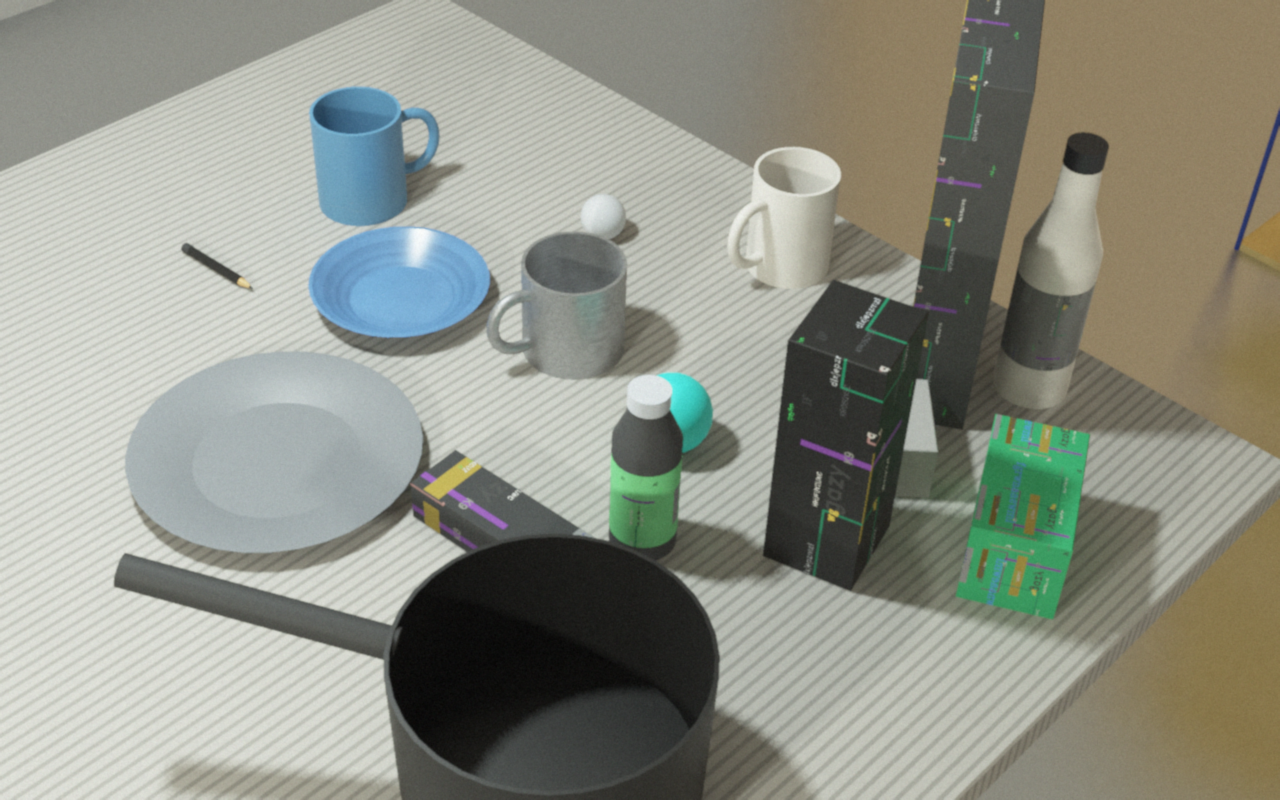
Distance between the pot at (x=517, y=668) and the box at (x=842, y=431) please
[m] 0.27 m
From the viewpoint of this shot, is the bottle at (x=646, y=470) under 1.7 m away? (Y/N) Y
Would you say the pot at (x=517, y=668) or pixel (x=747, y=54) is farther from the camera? pixel (x=747, y=54)
